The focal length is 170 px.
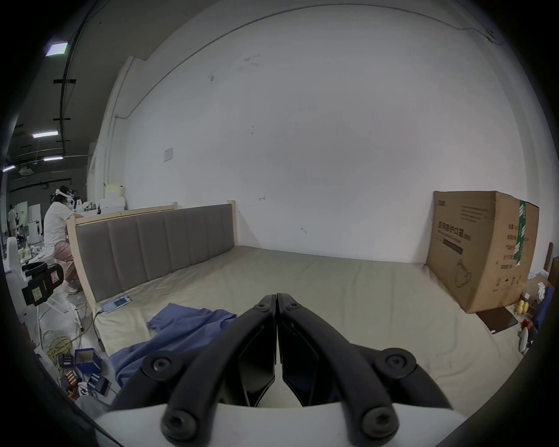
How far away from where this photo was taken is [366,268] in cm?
87.1

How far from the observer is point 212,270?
87.3 cm

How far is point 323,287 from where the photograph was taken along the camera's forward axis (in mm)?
700

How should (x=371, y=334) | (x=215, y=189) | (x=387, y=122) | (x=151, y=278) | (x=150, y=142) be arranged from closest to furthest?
(x=371, y=334) < (x=151, y=278) < (x=387, y=122) < (x=215, y=189) < (x=150, y=142)

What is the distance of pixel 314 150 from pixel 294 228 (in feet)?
1.89

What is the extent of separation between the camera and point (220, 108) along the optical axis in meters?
1.28

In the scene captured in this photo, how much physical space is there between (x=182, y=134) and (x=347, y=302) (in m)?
2.17

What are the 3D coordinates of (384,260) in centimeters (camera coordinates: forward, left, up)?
(96.1, -71.4, -25.0)

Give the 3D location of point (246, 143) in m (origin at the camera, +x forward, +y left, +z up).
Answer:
(1.233, 0.267, 0.653)

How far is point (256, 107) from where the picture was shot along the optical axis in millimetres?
1148

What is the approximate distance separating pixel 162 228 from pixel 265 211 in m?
0.75

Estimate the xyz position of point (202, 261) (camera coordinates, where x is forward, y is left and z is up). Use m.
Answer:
(1.028, 0.519, -0.254)

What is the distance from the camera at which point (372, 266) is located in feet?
2.92

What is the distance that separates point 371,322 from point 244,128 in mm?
1503

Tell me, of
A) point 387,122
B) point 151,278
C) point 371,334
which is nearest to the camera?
point 371,334

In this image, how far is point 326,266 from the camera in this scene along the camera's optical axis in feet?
3.05

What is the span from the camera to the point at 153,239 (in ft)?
2.30

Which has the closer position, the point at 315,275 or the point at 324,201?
the point at 315,275

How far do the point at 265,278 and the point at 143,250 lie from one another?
652mm

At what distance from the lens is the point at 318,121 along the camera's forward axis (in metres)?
0.99

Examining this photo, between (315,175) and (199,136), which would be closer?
(315,175)

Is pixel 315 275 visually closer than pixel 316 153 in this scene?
Yes

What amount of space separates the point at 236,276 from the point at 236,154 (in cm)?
98.7
